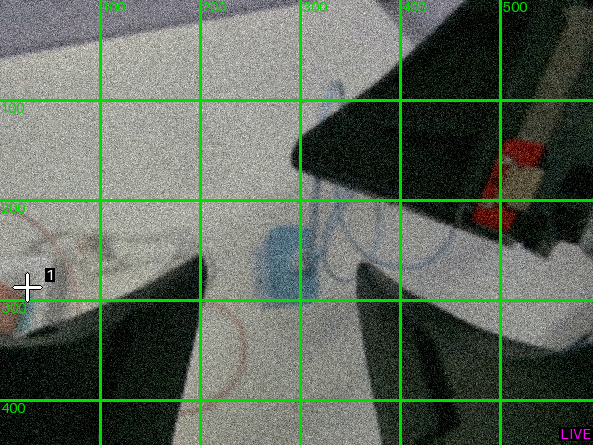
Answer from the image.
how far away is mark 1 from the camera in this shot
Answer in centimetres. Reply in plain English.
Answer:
In camera coordinates, mark 1 has a depth of 35.5 centimetres.
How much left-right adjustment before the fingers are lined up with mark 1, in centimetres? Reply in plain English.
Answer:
Relative to the jaws, the side-to-side position of mark 1 is 26.0 centimetres left.
